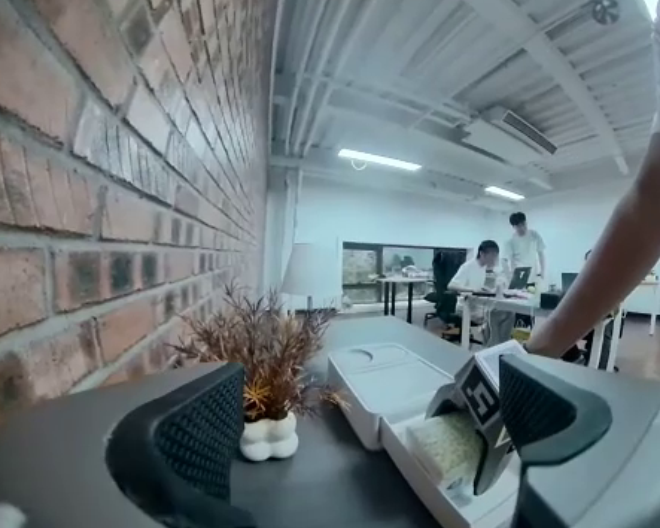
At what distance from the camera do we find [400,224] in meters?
3.923

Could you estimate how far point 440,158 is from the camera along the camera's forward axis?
298.6cm

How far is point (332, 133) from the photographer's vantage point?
9.236 ft

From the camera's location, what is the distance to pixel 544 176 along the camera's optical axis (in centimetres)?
277.5

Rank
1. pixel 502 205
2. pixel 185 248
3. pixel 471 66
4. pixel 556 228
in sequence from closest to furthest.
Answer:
pixel 185 248
pixel 471 66
pixel 556 228
pixel 502 205

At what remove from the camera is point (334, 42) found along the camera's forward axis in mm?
1216

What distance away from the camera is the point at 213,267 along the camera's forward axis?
2.115 feet

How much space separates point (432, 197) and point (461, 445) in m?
4.427

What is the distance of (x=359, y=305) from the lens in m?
4.025

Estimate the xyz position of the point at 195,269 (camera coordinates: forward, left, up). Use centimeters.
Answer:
(48.4, 30.2, -1.5)

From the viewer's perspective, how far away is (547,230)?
305.3cm

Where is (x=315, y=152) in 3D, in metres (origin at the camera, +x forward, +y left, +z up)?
(3.092, 0.251, 1.620)

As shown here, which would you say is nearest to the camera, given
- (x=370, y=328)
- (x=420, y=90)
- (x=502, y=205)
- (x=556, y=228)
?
(x=370, y=328)

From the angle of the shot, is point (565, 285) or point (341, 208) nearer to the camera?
point (565, 285)

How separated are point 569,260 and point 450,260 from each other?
2.788 metres

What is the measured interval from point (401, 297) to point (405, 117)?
9.482 feet

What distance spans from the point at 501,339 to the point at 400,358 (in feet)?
5.961

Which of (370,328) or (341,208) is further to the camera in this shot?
(341,208)

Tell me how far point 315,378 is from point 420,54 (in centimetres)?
245.9

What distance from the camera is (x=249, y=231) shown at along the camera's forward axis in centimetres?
148.2

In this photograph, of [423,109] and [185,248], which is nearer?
[185,248]

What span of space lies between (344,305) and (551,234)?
4127 millimetres

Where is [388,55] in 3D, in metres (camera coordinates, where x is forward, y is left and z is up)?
(1.512, -0.463, 1.881)
